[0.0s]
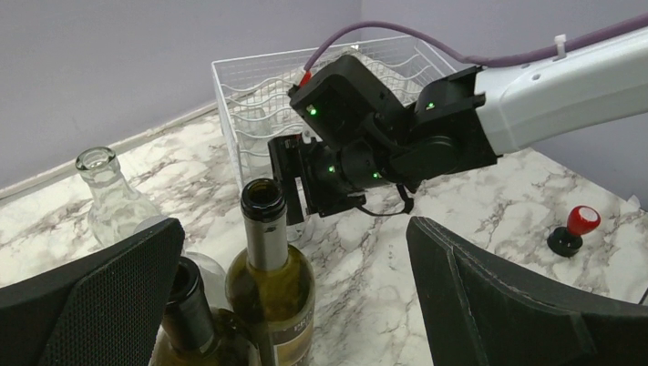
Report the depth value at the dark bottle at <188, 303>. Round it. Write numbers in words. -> twenty centimetres
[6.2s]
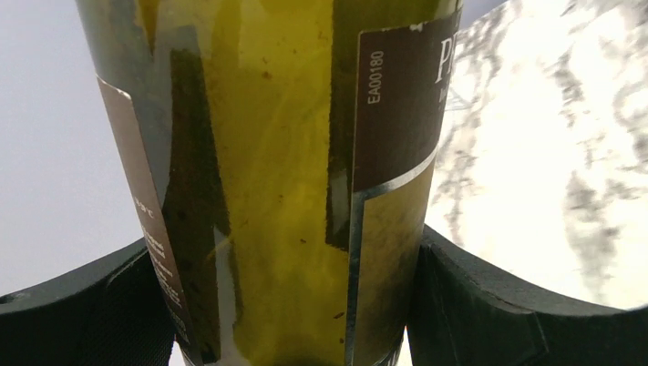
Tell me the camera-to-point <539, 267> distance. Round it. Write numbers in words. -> thirty-three centimetres
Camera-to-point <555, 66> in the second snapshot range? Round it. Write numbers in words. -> forty-one centimetres
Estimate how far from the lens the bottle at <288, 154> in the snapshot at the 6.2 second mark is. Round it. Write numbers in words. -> six centimetres
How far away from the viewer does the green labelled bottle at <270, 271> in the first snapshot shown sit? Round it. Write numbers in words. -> twenty-nine centimetres
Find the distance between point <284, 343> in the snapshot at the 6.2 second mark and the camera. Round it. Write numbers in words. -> nine centimetres
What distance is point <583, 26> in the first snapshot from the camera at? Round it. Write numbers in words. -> sixty-three centimetres
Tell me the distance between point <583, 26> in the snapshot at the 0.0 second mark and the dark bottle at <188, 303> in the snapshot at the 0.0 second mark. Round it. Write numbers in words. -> seventy-one centimetres
